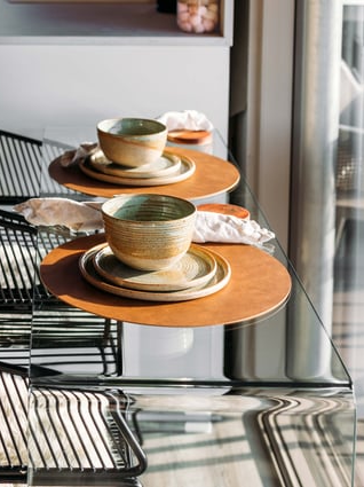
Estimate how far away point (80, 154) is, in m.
2.181
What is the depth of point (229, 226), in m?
1.727
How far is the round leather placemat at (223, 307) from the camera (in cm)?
154.2
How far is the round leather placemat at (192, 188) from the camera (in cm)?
207.2
